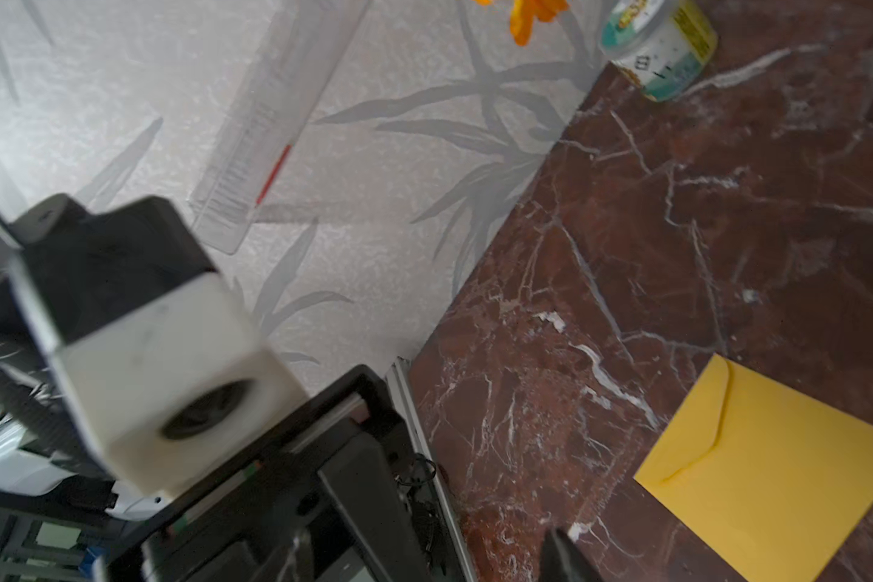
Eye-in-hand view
In this image, the depth of the yellow envelope near <765, 468> is roughly 262mm.
To line up with the yellow envelope near <765, 468>, the gripper must shift right.
